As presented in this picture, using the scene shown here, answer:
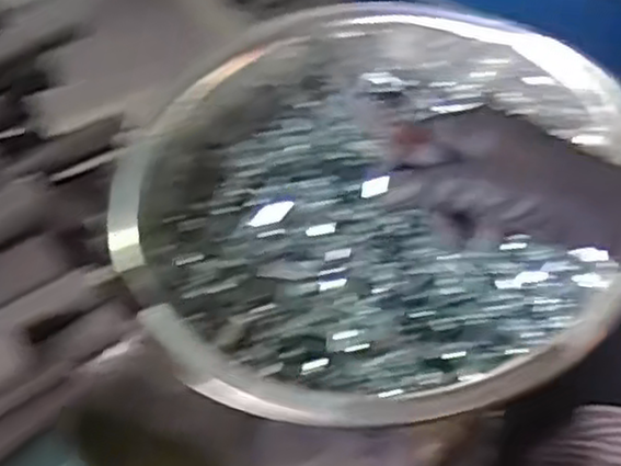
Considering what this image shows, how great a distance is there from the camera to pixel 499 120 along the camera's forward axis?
1.448 ft

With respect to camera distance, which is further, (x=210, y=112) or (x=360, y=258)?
(x=210, y=112)

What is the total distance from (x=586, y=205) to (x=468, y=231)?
0.06m

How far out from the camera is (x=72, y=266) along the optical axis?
19.10 inches

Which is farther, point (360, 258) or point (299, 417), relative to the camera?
point (360, 258)

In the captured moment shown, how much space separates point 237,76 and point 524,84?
0.811 ft

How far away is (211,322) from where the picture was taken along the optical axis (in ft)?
1.91

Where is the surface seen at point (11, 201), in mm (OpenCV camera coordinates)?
(-172, -18, 475)

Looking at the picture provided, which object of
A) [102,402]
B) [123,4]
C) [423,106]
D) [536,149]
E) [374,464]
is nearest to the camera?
[536,149]

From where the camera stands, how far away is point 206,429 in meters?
0.57

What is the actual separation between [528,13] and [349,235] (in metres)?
0.55

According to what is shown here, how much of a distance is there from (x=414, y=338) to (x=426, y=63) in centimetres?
25.8

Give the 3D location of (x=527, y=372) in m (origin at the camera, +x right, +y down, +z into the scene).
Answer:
(0.128, 0.082, 0.473)

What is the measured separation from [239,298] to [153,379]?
0.10 m

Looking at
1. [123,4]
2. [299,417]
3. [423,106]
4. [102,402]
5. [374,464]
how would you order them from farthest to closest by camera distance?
[123,4]
[423,106]
[102,402]
[374,464]
[299,417]

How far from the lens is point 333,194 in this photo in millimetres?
645

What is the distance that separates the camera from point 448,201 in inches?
16.91

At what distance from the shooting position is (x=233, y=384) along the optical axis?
0.49m

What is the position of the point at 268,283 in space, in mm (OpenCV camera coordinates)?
(-29, 36, 572)

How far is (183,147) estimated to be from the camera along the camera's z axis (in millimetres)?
716

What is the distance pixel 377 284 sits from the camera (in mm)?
585

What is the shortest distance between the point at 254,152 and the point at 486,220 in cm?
29.6

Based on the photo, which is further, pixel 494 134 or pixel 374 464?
pixel 374 464
